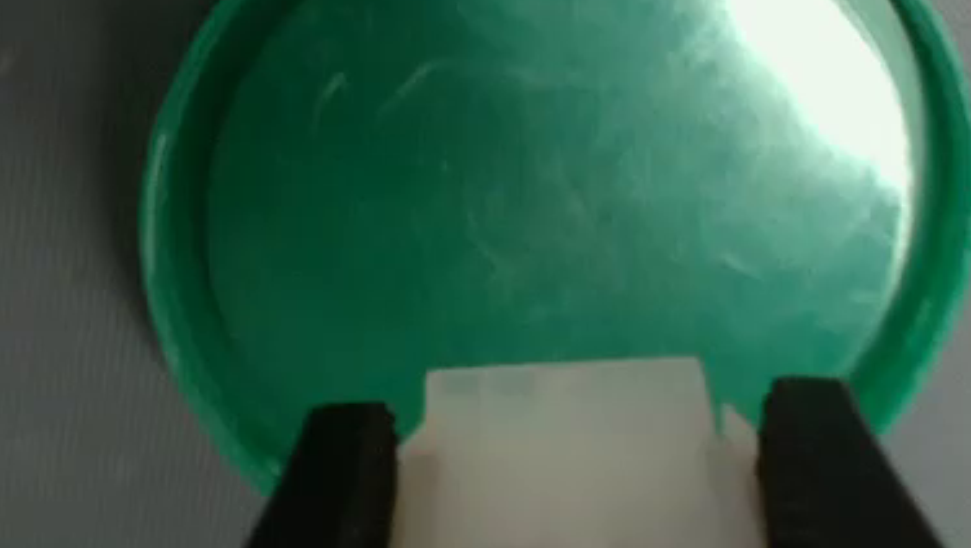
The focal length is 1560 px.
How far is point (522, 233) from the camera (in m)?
0.171
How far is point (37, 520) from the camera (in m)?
0.182
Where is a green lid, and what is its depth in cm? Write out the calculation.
Location: (577, 89)
Edges: (145, 176), (968, 100)
Apparent size = √((968 − 145)² + (176 − 100)²) = 827 px
Real size ≈ 8.7 cm
Depth = focal length × real size / apparent size = 1560 × 8.7 / 827 = 16.4 cm
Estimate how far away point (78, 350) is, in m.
0.175
